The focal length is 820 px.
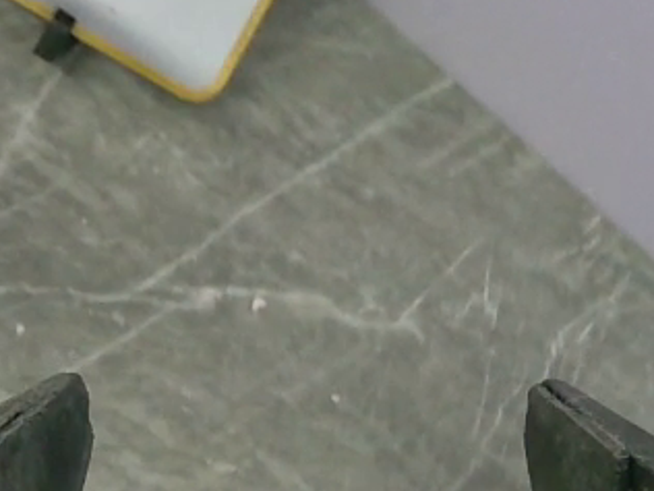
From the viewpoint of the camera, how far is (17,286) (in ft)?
1.496

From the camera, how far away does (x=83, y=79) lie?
0.516 meters

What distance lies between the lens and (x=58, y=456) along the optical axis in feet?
0.425

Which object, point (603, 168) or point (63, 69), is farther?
point (603, 168)

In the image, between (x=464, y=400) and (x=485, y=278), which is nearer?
(x=464, y=400)

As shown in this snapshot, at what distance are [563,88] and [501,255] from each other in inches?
5.05

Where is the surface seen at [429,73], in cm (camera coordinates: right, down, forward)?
(7.9, -13.1, 63.2)

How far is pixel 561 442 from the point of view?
12.7 centimetres

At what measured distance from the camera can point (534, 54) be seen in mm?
584

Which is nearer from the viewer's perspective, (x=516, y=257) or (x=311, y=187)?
(x=311, y=187)

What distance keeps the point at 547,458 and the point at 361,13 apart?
0.533m

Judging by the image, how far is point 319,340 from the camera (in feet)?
1.695

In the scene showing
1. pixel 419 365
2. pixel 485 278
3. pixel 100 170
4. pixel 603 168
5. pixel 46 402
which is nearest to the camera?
pixel 46 402

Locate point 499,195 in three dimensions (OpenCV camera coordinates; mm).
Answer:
(131, -37, 616)

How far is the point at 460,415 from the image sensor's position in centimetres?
53.7

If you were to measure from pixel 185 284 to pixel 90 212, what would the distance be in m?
0.070

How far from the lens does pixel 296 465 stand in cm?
48.2

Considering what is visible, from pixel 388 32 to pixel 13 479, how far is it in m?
0.562

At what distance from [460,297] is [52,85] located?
30.1 centimetres

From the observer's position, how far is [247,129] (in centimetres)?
55.0

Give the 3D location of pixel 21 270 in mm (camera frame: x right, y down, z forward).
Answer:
(-172, 14, 460)

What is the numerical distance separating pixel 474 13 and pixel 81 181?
0.298 metres

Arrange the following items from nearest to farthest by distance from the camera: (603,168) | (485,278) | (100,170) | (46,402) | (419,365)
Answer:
(46,402) → (100,170) → (419,365) → (485,278) → (603,168)
